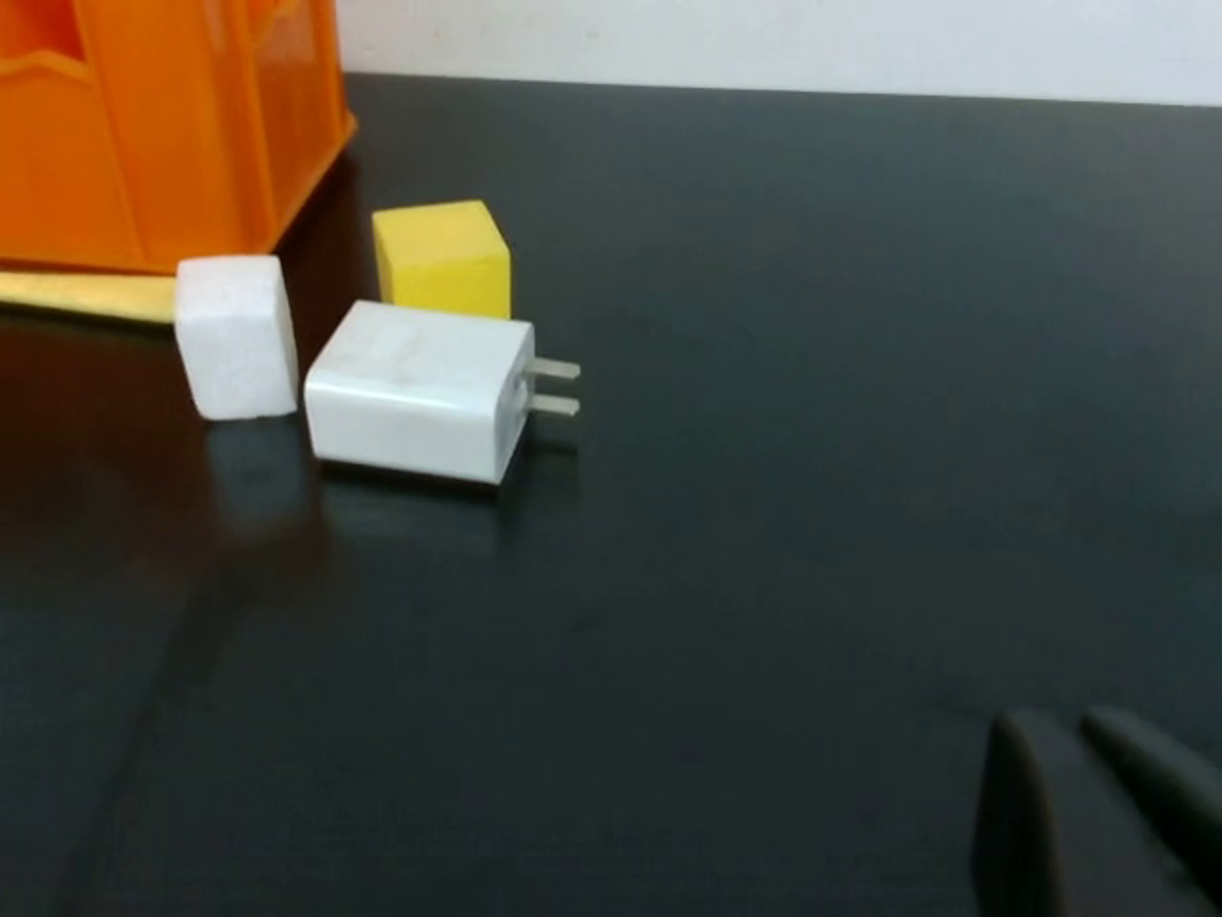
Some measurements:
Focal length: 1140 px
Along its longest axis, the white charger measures 80 mm.
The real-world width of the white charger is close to 47 mm.
